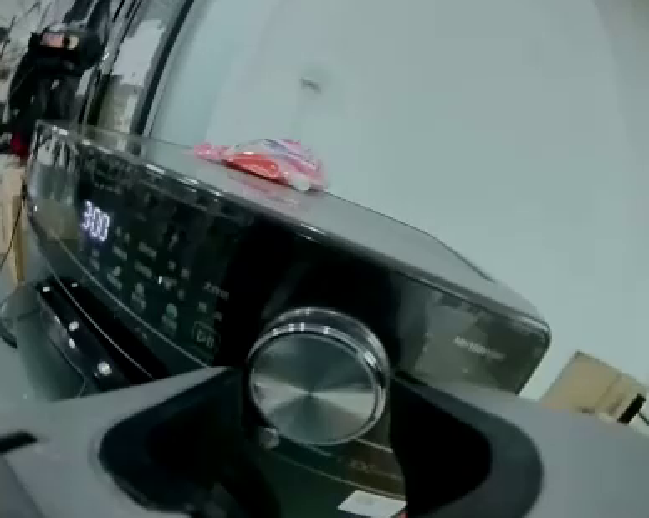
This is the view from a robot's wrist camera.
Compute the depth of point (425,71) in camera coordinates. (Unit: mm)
About 694 mm.

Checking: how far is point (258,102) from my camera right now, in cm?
That's 87.4 cm.

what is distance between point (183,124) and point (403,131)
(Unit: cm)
Around 140.3 cm.

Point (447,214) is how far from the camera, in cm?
I'd say 77.4 cm.

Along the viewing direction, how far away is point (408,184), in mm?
Around 791 mm.

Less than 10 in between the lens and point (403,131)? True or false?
false

